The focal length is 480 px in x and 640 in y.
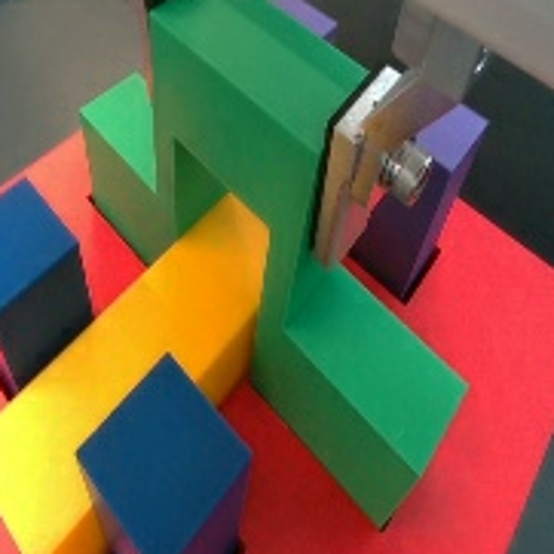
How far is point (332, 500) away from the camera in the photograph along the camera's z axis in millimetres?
168

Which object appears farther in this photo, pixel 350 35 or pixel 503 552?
pixel 350 35

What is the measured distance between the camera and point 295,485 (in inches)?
6.62

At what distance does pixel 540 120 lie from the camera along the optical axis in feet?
0.910

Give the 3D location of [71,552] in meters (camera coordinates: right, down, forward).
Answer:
(-0.058, 0.059, 0.131)

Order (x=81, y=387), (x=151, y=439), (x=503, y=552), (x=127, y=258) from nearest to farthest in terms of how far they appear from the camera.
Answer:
(x=151, y=439) < (x=81, y=387) < (x=503, y=552) < (x=127, y=258)

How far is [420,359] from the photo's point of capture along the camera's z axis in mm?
151

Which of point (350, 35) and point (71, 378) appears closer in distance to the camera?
point (71, 378)

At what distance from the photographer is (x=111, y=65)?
1.153 ft

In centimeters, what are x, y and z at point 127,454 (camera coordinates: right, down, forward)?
(-3.5, 3.1, 10.9)

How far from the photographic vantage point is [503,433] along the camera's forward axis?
19.0 cm

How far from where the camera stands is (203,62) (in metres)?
0.121

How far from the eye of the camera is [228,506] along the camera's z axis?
11.7 cm

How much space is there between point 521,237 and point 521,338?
111 millimetres

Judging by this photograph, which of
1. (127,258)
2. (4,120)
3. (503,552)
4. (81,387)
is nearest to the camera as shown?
(81,387)

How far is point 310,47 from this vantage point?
0.128 meters

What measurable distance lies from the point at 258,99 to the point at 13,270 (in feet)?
0.255

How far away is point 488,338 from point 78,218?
18.3 centimetres

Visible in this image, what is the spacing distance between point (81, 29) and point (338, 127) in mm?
342

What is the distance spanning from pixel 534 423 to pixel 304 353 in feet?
0.339

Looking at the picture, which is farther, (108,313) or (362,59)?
(362,59)

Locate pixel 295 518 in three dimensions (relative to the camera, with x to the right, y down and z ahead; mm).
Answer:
(6, 61, 163)

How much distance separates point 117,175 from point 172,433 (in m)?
0.097
